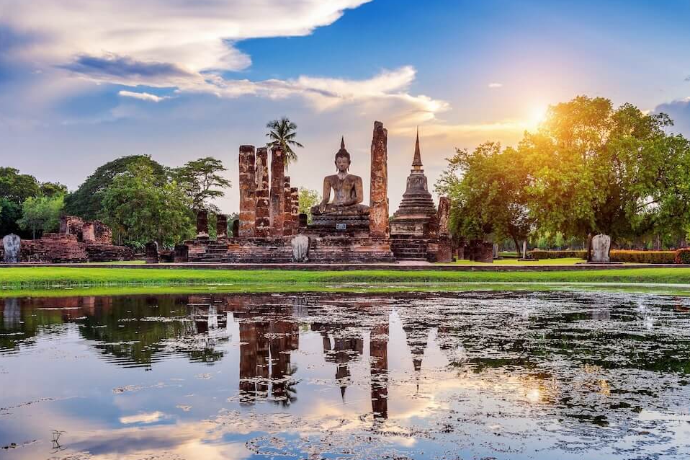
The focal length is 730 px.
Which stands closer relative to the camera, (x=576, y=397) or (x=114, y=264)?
(x=576, y=397)

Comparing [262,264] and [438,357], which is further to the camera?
[262,264]

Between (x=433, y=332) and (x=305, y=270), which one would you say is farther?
(x=305, y=270)

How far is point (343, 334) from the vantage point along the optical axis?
10455 millimetres

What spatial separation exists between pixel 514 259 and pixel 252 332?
42.7 m

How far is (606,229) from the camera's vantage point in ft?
147

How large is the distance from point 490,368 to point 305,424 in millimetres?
2853

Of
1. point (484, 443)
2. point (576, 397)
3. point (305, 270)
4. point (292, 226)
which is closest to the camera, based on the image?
point (484, 443)

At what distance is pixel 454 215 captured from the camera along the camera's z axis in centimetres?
5943

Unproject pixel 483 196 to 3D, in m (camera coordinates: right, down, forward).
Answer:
(10.83, -2.62, 56.84)

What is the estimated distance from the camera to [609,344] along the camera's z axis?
9.40 metres

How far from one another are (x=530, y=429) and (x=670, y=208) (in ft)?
129

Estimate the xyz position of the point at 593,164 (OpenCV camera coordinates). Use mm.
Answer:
(14397, -3781, 42220)

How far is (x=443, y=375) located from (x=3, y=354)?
5.37m

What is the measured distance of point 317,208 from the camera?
128 feet

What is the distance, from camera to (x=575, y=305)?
1519 cm

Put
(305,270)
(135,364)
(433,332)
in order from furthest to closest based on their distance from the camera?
(305,270)
(433,332)
(135,364)

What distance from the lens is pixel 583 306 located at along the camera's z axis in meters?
15.0

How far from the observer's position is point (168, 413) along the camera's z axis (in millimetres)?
5777

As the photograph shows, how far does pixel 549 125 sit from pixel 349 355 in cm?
4039

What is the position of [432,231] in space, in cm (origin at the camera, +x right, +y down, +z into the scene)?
(518, 6, 4306)

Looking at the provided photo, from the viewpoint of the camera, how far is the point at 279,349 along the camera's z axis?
907cm

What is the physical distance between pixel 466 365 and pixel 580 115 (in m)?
39.9
